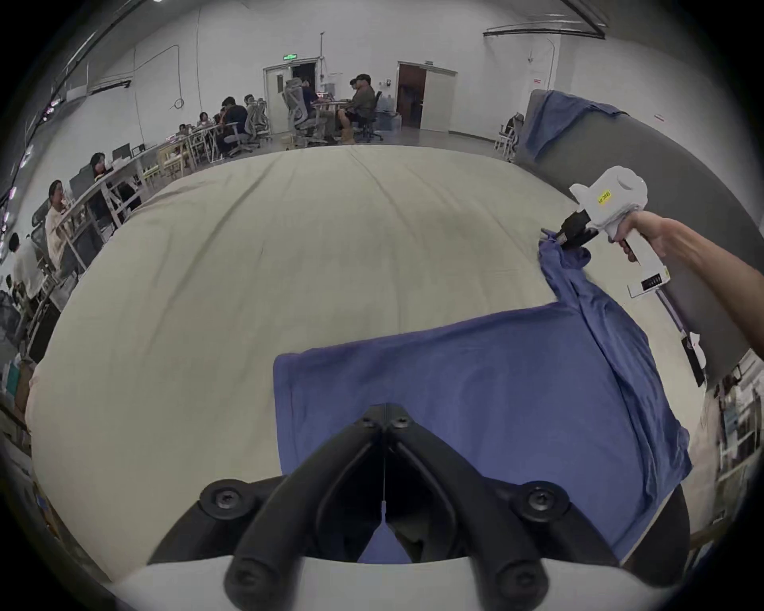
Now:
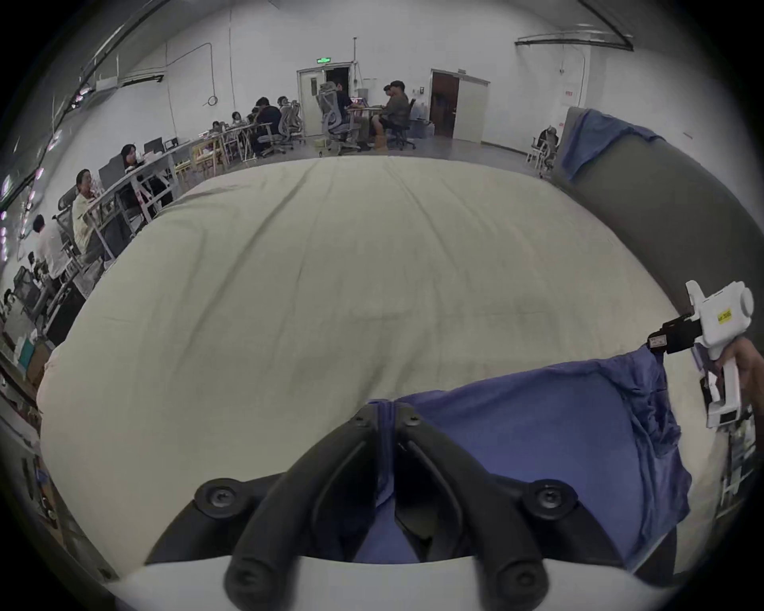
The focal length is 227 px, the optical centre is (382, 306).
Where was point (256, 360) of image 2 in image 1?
[219, 339]
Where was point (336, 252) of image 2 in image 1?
[297, 233]
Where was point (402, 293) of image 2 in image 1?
[361, 265]
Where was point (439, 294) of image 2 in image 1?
[398, 264]
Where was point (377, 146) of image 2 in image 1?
[343, 139]
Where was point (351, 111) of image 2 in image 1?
[317, 106]
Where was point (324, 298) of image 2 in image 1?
[284, 276]
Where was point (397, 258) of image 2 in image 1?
[356, 235]
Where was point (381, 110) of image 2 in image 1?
[347, 104]
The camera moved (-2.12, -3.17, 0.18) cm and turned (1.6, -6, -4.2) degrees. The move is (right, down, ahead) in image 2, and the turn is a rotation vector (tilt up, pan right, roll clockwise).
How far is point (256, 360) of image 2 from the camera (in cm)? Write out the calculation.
In image 1: (219, 339)
Lens distortion: too large to triangulate
Depth by eye ≈ 24.1 cm
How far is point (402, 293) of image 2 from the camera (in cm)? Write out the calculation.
In image 1: (361, 265)
Lens distortion: small
Without the rotation = (361, 265) rotated by (-1.6, 6, 4.2) degrees = (388, 271)
Parallax in y = 271 - 293 = -22 px
Pixels from centre = 271 - 306 = -35 px
Depth = (focal length * move down - pixels from centre * move ahead) / parallax = (227 * (-3.17) - (-35) * 0.18) / (-22) = (-719.59 - (-6.3)) / (-22) = -713.29 / (-22) = 32.4 cm
